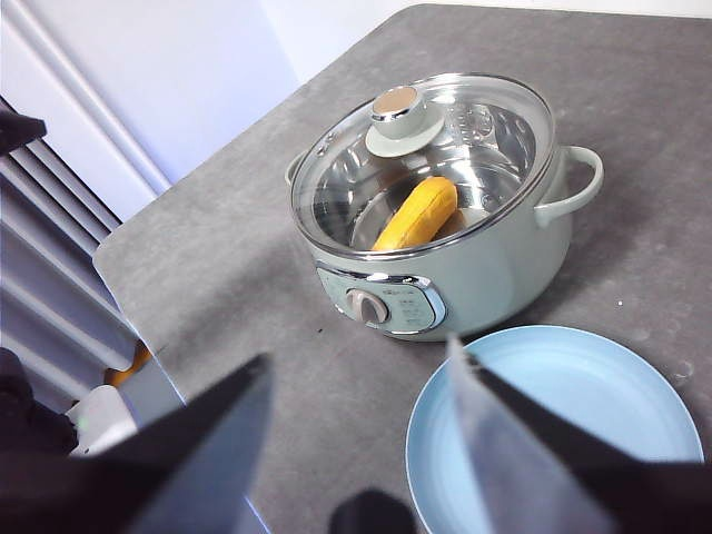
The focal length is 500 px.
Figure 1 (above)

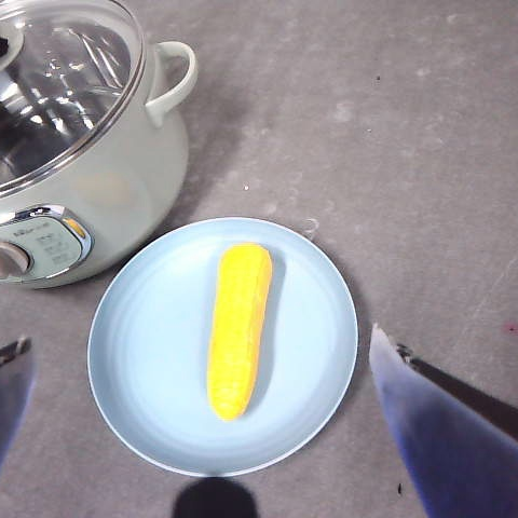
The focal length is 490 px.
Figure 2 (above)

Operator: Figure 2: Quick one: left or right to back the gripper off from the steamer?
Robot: Right
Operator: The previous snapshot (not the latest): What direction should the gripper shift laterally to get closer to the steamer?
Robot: Right
